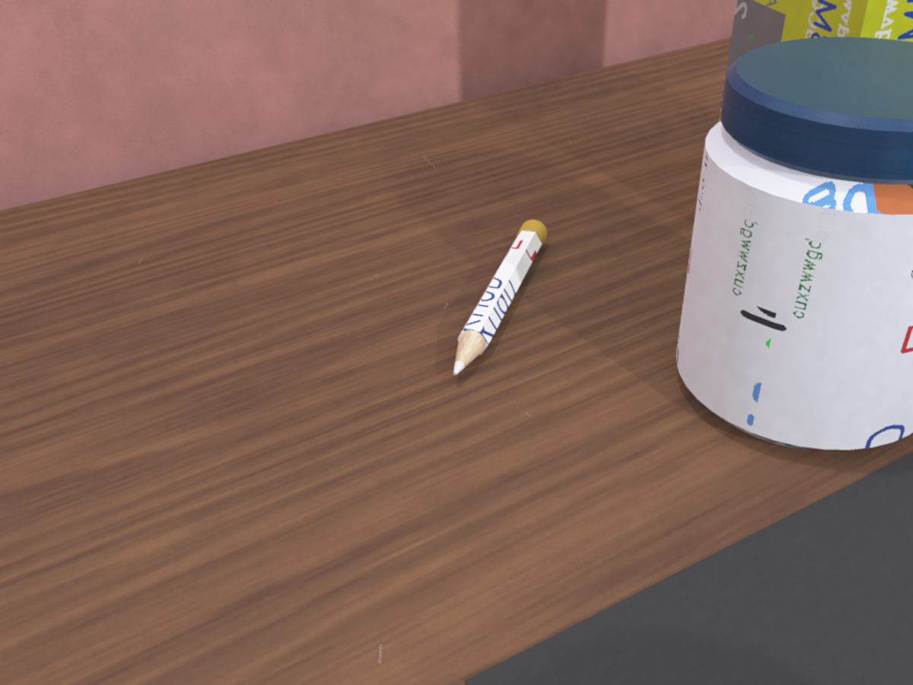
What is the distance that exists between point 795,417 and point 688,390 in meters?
0.040

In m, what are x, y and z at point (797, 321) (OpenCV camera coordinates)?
(0.084, -0.005, 0.211)

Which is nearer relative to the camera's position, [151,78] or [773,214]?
[773,214]

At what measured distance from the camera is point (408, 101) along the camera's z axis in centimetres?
48.1

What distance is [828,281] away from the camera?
7.94 inches

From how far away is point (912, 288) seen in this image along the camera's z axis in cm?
20.0

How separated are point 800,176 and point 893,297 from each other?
0.120ft

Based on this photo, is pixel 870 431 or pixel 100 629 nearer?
pixel 100 629

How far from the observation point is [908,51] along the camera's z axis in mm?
220

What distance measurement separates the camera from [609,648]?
18.7cm

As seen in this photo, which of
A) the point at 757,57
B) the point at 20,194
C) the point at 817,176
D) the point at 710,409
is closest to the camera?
the point at 817,176

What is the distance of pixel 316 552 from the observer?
21.3 cm

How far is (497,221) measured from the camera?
359mm

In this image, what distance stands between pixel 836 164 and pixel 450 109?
1.022ft

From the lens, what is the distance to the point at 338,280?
323mm

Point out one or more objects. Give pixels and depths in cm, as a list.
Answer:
- pencil (499, 294): 29.2 cm

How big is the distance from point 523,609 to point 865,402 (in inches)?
4.07

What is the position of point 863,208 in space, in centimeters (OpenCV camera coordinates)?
(9.1, -3.0, 19.0)
